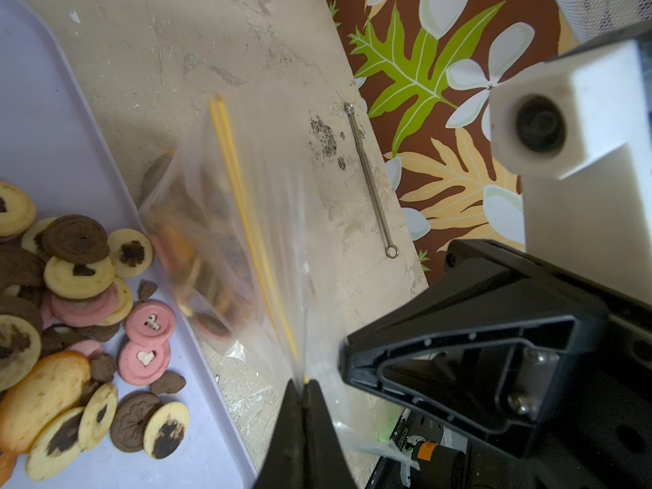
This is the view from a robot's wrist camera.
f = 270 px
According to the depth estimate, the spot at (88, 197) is 0.166 meters from the camera.
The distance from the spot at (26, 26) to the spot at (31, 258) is 0.145 meters.
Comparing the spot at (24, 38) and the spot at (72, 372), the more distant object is the spot at (24, 38).
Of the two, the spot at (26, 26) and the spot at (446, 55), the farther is the spot at (446, 55).
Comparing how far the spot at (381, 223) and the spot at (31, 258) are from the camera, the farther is the spot at (381, 223).
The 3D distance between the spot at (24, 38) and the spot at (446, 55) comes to 0.529 meters.
